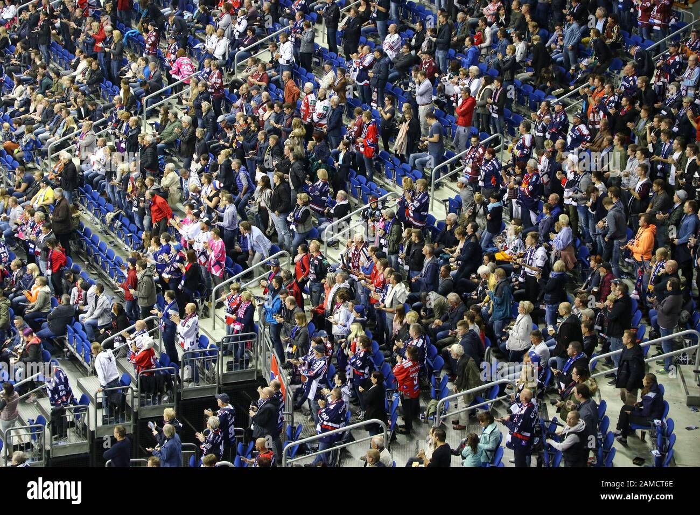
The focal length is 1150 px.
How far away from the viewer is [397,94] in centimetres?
2094

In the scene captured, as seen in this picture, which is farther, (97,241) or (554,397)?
(97,241)

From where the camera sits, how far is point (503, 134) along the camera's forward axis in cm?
1958

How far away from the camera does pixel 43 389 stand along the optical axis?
17172 millimetres

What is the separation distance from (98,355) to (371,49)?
8.56m

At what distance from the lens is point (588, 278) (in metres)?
15.6

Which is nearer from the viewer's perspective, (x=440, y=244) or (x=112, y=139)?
(x=440, y=244)

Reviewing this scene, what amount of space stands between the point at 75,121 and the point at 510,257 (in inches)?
426

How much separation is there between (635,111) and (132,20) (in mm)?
13246

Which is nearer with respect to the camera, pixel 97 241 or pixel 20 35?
pixel 97 241

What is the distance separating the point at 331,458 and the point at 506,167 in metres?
6.03

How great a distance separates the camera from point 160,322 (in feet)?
56.1

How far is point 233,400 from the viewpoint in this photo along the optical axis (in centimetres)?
1642

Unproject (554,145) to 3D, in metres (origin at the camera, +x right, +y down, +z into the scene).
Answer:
(3.13, -1.71, 17.67)

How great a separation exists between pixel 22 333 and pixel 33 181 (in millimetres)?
5285

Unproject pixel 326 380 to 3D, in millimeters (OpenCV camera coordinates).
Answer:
(-307, 1570, 14766)

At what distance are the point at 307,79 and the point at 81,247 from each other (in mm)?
5551

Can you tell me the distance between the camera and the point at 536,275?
15625mm

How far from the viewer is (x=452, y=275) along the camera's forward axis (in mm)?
16156

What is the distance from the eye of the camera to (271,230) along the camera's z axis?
735 inches

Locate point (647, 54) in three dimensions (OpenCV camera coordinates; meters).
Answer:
(4.95, -3.37, 19.17)

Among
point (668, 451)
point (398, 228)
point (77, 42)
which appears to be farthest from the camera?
point (77, 42)

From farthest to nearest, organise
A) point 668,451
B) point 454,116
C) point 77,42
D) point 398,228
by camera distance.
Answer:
point 77,42 → point 454,116 → point 398,228 → point 668,451
